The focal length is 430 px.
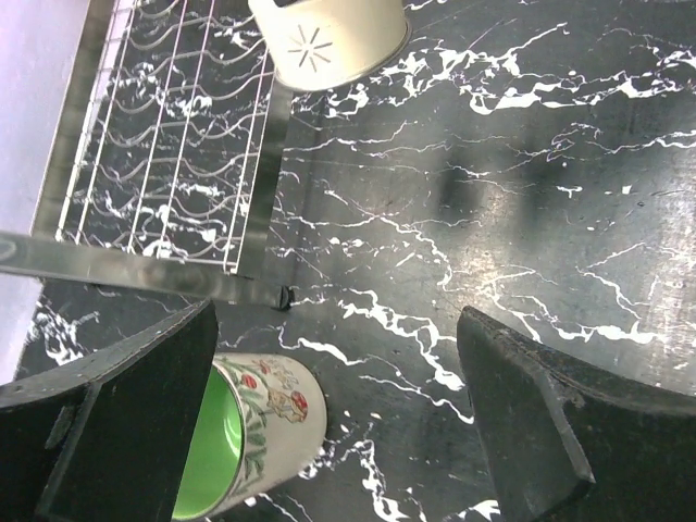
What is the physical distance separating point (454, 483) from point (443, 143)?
257 mm

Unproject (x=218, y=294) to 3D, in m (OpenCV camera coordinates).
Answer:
(-0.087, 0.022, 0.306)

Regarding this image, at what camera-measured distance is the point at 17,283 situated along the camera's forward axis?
0.534 metres

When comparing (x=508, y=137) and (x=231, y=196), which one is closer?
(x=508, y=137)

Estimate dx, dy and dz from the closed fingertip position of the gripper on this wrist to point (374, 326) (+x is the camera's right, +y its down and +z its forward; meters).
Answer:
(0.030, 0.031, 0.193)

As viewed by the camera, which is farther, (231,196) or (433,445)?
(231,196)

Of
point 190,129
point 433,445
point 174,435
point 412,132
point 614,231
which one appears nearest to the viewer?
point 174,435

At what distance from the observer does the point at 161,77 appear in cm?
51.7

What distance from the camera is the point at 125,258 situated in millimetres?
249

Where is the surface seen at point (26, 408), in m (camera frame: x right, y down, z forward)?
(-0.046, 0.021, 0.061)

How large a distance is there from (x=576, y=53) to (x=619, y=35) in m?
0.028

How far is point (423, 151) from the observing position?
0.353 m

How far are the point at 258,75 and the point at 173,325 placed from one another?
0.396 meters

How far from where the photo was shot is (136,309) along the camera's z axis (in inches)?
18.10

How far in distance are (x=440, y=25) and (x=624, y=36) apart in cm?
14.1

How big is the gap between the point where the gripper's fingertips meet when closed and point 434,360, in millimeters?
190

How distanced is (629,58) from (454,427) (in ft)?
0.955

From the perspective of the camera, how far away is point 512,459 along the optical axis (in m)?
0.101

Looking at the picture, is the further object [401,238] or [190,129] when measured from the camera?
[190,129]

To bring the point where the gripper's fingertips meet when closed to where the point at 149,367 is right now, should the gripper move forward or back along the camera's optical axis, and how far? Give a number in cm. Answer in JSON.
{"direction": "back", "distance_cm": 5.1}

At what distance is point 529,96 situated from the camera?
0.324 meters

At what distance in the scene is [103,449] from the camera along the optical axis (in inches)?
3.14

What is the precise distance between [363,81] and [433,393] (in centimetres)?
27.9

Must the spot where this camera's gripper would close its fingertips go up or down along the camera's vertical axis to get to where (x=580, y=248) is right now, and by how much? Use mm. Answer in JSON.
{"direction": "up", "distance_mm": 29}

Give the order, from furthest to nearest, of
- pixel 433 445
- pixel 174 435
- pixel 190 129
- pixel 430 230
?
pixel 190 129
pixel 430 230
pixel 433 445
pixel 174 435

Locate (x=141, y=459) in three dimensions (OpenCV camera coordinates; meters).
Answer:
(-0.045, 0.044, 0.095)

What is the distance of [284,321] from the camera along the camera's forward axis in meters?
0.378
